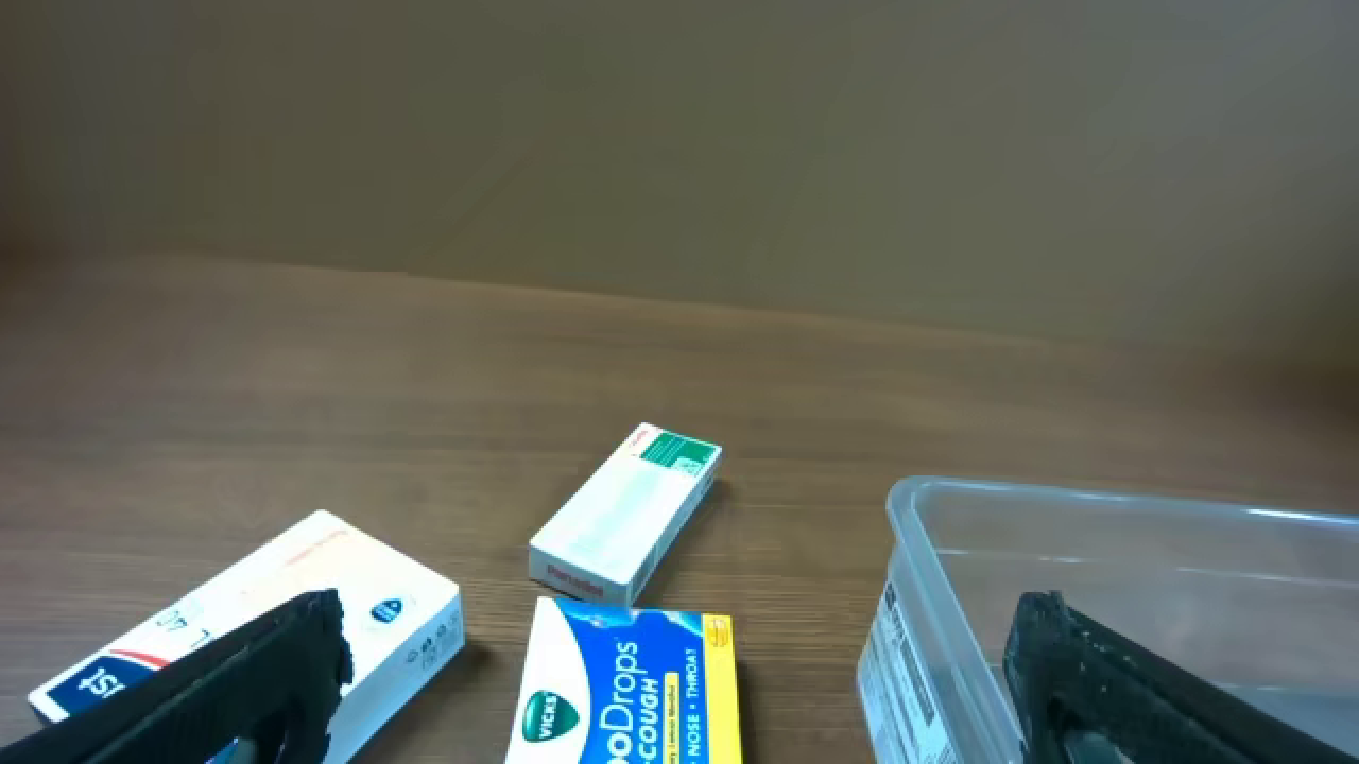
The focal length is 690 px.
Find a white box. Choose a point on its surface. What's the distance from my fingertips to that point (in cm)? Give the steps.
Where the fingertips would meet: pixel (674, 627), depth ≈ 9.5 cm
White box: pixel (597, 550), depth ≈ 30.5 cm
Ahead = object depth − fingertip depth = 30.5 − 9.5 = 21.0 cm
Right of the fingertips ≈ -3.6 cm
Down from the fingertips ≈ 4.0 cm
Straight-line distance = √(ahead² + right² + down²) = √(21.0² + (-3.6)² + 4.0²) = 21.7 cm
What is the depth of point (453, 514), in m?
0.348
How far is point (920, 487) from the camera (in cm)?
24.3
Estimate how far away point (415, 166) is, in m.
0.548
